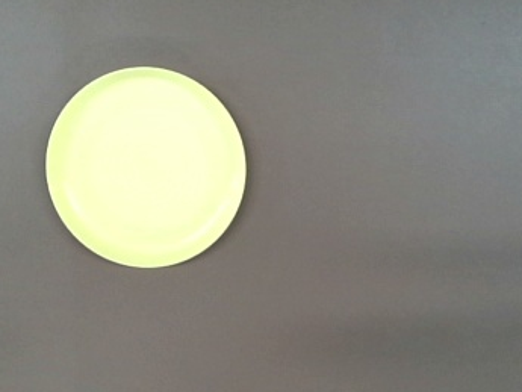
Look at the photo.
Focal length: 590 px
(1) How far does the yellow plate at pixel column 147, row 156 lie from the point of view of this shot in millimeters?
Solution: About 552 mm.
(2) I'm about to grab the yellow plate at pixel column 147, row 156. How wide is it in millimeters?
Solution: Probably around 185 mm.
